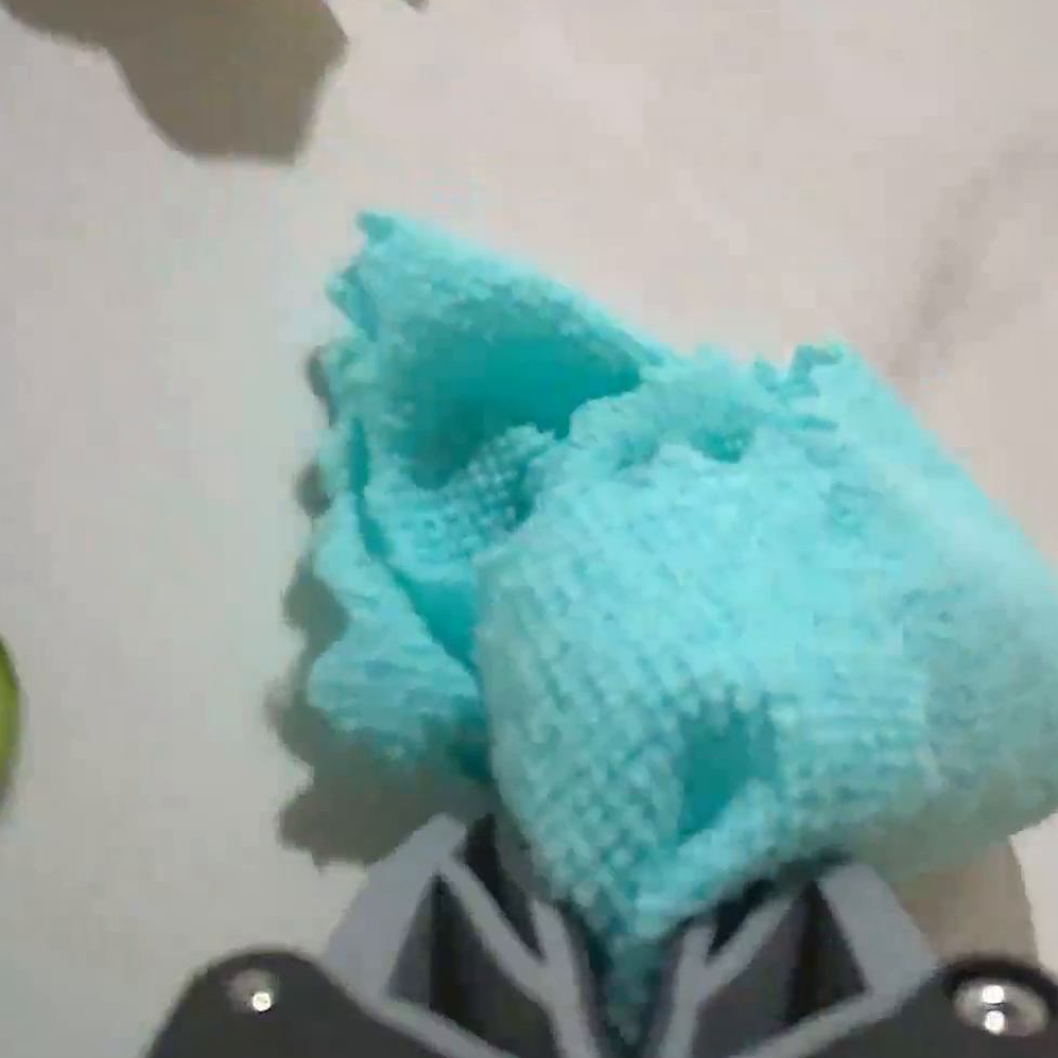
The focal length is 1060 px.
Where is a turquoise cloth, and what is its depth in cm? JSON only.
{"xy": [703, 606], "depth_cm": 8.9}
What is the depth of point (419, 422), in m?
0.110
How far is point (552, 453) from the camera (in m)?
0.106
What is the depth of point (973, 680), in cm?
9.9
